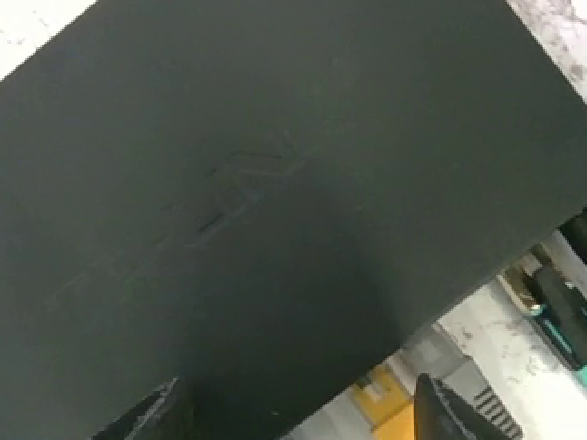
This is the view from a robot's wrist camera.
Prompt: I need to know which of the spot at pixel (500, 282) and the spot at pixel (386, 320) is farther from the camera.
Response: spot at pixel (500, 282)

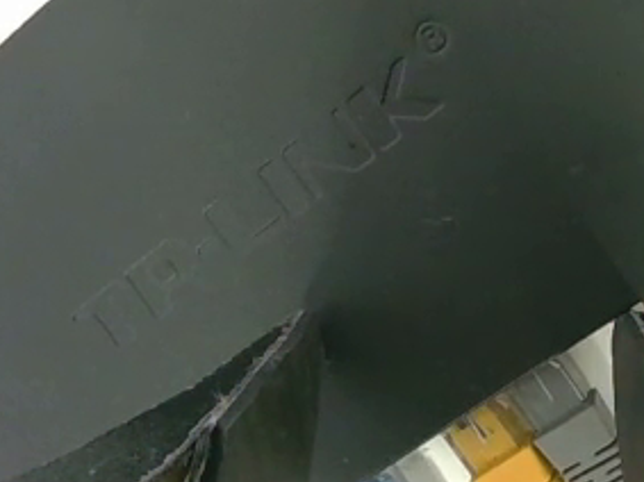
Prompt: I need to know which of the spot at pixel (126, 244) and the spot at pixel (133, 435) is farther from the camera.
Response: spot at pixel (126, 244)

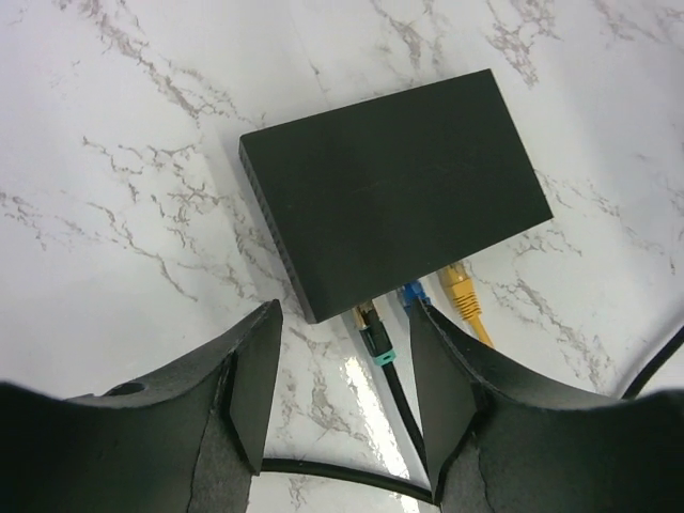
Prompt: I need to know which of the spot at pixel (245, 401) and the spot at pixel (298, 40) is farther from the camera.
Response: spot at pixel (298, 40)

